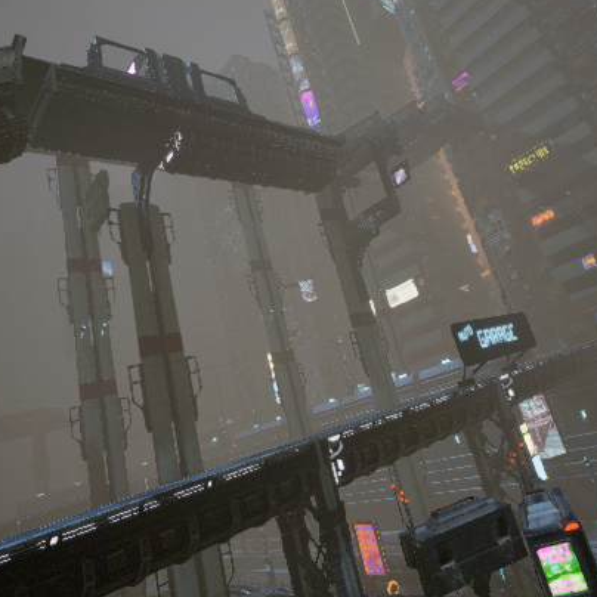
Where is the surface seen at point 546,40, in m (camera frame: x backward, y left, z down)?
(-44.27, -26.07, -27.20)

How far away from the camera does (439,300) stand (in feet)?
201

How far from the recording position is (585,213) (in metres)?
42.1

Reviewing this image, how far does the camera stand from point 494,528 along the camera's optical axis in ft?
40.3

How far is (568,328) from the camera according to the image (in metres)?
47.2

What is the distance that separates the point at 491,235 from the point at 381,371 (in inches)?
1000

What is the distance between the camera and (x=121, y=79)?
2363cm

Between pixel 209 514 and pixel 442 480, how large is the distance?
3639cm

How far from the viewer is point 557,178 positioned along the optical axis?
1712 inches

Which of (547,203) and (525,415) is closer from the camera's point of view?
(525,415)

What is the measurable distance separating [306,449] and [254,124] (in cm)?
1914

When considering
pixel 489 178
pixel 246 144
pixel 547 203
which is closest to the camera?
pixel 246 144

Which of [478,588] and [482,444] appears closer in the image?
[478,588]

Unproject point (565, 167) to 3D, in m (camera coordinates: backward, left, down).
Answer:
(-42.85, -26.49, -12.97)

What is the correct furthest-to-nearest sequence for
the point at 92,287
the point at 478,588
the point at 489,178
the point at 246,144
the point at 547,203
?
the point at 489,178 → the point at 547,203 → the point at 92,287 → the point at 246,144 → the point at 478,588

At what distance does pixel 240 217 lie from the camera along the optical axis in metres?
47.2

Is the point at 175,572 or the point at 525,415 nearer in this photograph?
the point at 175,572

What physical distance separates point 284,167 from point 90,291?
17.0 m

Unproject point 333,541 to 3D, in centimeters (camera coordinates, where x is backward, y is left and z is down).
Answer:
(-1747, -134, 829)

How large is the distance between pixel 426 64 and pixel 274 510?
57.1 meters

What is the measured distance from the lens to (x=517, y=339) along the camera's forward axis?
24.7 m

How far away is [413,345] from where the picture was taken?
202 feet

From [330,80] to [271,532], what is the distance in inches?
2547
